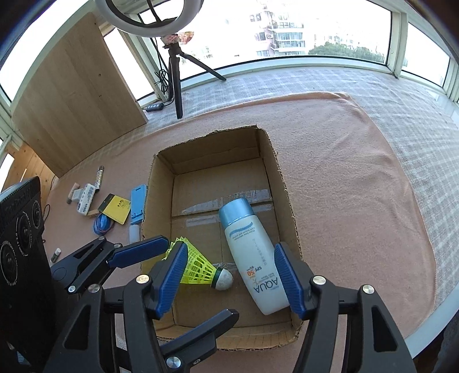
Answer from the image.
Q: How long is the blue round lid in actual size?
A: 0.042 m
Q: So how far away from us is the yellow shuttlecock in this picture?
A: 0.186 m
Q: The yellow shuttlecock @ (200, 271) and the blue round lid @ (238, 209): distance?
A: 0.087 m
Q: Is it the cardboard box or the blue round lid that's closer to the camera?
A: The blue round lid
